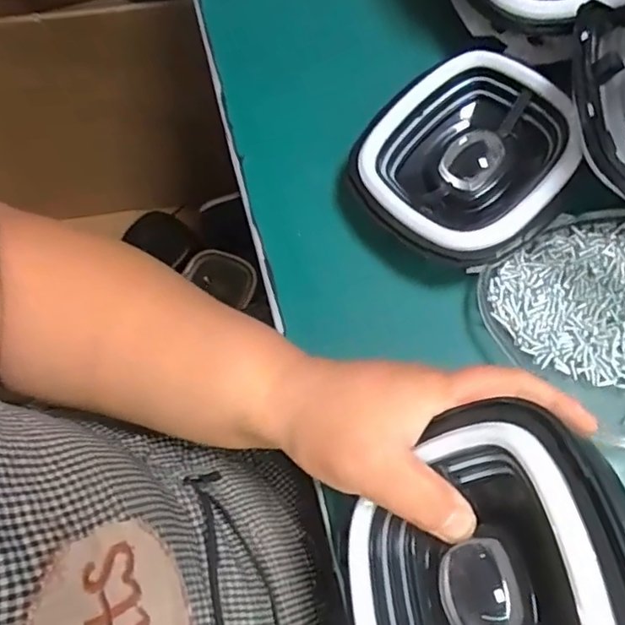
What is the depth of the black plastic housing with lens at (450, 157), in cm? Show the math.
Edge pixels: (395, 235), (550, 81)
True size ≈ 13.7 cm
Apparent size = √((550 - 395)² + (235 - 81)²) = 218 px
Focal length ≈ 590 px
Distance from the camera = focal length · true size / apparent size = 590 · 13.7 / 218 = 37.1 cm
